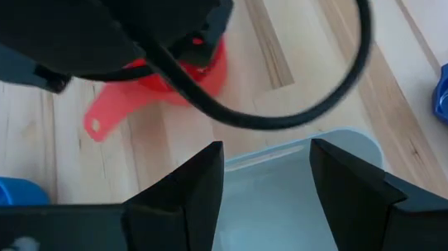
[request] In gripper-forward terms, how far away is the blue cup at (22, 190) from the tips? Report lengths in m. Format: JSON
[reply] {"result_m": 0.083}
